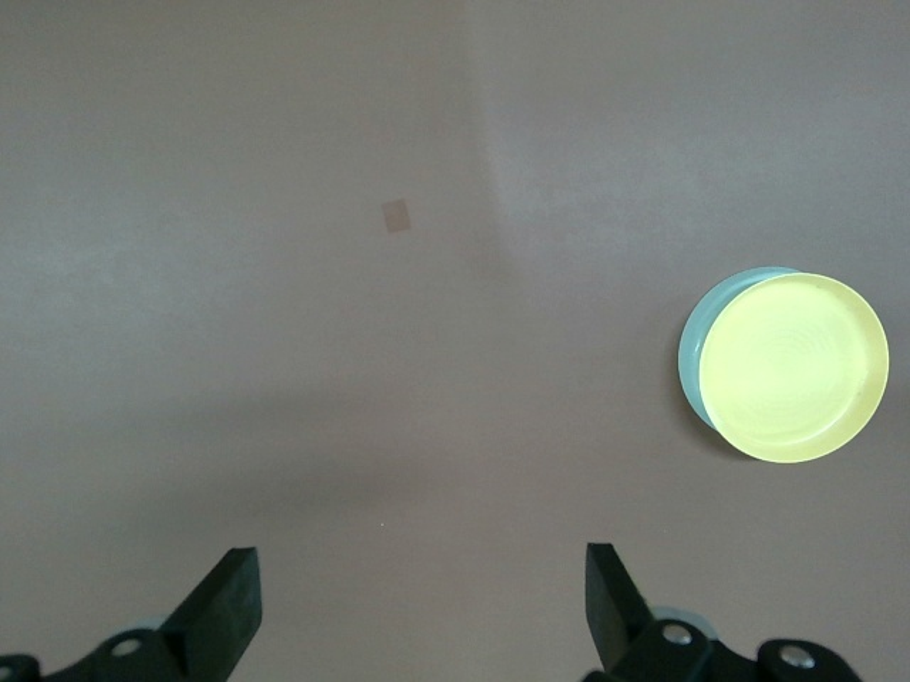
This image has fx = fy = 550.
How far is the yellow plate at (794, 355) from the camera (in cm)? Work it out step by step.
Actual size ≈ 17.6 cm
Edge pixels: (766, 282), (823, 453)
Size in pixels = √((823 − 766)² + (453 − 282)²) = 180 px
Distance from the camera = focal length × actual size / size in pixels = 550 × 17.6 / 180 = 53.8 cm
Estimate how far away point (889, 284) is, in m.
0.556
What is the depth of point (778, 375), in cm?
53.8
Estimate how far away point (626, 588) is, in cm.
12.1
